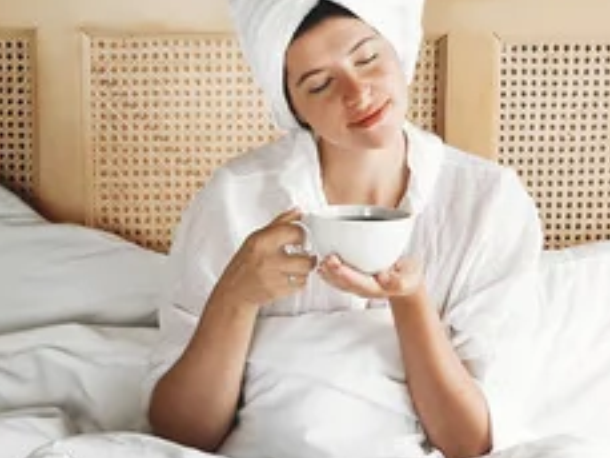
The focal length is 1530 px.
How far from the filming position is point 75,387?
208cm

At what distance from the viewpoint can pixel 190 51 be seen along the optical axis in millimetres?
2302

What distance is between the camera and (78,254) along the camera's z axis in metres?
2.25

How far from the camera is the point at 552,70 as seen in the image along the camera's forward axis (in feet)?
7.49

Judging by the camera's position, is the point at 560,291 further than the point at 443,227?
Yes

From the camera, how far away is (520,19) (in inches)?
89.4

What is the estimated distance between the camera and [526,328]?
1809 mm

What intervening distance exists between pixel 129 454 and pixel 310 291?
0.36 m

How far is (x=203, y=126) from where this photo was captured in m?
2.31

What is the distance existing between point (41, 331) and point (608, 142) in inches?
34.6

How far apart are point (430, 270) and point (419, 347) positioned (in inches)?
6.6

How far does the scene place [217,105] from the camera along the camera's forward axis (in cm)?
231

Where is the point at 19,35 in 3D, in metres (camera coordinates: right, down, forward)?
(-0.42, -0.29, 2.32)

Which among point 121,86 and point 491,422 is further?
point 121,86

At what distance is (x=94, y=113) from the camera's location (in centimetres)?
233

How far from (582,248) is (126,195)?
0.69 metres

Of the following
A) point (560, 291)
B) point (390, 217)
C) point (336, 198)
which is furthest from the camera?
point (560, 291)

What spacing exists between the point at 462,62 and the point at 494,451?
751 millimetres

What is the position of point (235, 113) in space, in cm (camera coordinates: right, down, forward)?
(-10, -17, 231)

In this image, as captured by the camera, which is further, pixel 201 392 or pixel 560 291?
pixel 560 291

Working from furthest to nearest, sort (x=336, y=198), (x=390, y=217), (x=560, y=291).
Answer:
(x=560, y=291), (x=336, y=198), (x=390, y=217)

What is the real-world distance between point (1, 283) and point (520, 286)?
814 mm

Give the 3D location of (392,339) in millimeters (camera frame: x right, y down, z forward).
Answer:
(101, 127, 1754)
